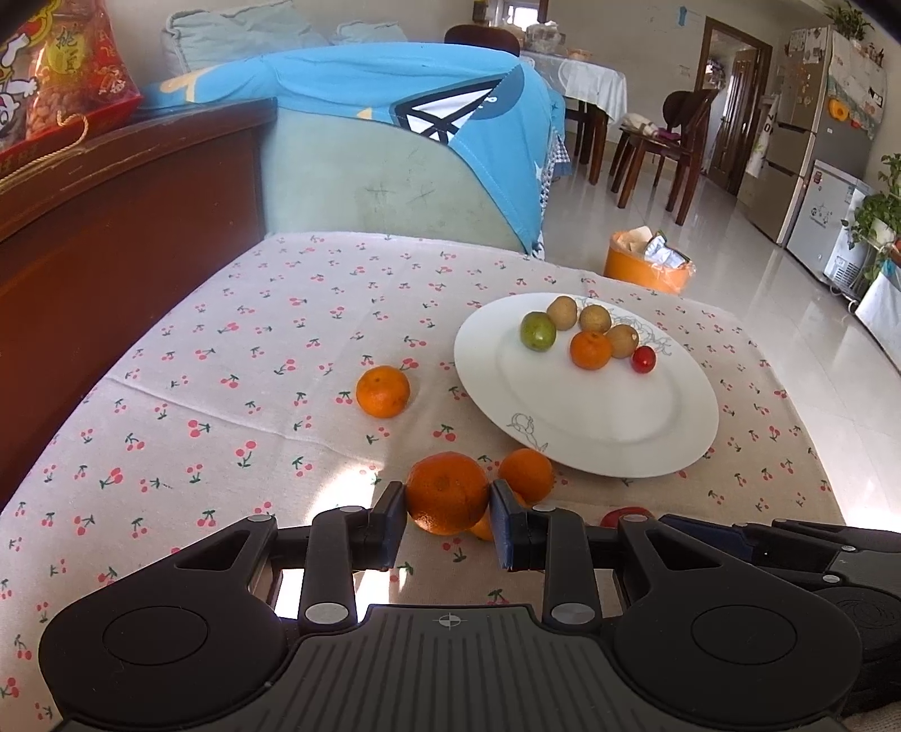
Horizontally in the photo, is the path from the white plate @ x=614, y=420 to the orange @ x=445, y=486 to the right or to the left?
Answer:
left
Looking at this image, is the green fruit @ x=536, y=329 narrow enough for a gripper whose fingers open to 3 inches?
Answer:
yes
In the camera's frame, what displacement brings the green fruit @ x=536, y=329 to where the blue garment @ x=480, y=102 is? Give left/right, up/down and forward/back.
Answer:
left by 1.4 inches, then up by 9.1 inches, then forward by 1.2 inches
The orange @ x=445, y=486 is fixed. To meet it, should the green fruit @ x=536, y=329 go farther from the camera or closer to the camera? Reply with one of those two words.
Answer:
closer
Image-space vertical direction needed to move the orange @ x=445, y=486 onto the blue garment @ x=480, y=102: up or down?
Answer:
up
